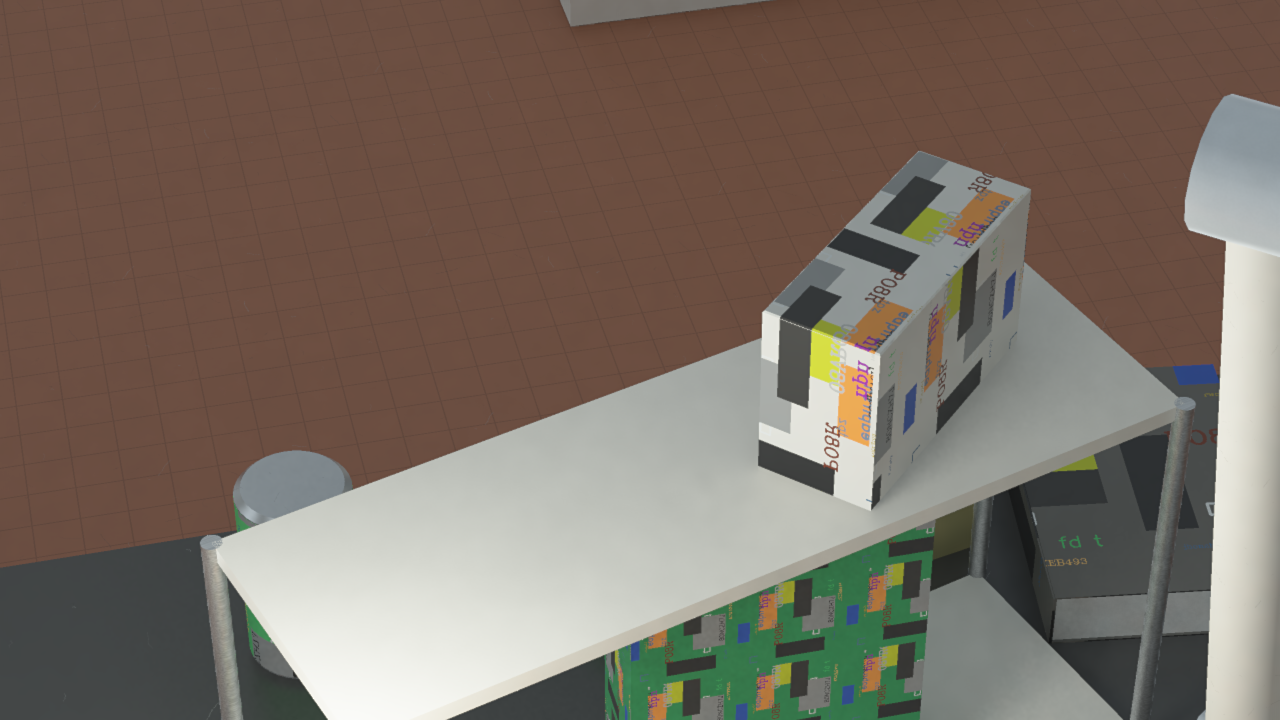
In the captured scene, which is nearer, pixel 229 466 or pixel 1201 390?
pixel 1201 390

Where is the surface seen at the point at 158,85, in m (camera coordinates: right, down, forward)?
(-0.549, -0.313, 3.522)

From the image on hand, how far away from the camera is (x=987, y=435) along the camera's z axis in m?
1.55

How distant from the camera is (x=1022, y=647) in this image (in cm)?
177.2

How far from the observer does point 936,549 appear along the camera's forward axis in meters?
1.84

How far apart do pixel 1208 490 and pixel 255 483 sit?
0.56 meters

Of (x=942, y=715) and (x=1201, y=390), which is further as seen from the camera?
(x=1201, y=390)

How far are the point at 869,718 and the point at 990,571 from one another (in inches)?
8.67

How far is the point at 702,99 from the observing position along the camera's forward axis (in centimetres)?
349.9

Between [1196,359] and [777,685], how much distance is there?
5.277 feet

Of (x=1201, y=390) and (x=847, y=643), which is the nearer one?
(x=847, y=643)

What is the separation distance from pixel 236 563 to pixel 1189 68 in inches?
89.41

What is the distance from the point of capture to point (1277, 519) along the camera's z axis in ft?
4.23

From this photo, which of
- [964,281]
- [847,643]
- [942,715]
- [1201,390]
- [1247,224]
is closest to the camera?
[1247,224]

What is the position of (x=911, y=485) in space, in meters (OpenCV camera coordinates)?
(0.133, 0.062, 1.519)

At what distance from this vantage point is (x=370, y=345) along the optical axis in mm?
3152

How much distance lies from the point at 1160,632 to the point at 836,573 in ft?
0.68

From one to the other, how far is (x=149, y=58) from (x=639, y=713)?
2113 millimetres

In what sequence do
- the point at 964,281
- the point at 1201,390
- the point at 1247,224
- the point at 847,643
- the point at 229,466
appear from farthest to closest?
the point at 229,466
the point at 1201,390
the point at 847,643
the point at 964,281
the point at 1247,224

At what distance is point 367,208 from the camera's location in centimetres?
333.7

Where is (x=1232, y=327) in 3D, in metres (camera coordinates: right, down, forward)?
(0.231, -0.013, 1.206)

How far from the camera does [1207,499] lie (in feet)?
6.01

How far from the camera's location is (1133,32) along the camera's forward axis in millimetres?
3607
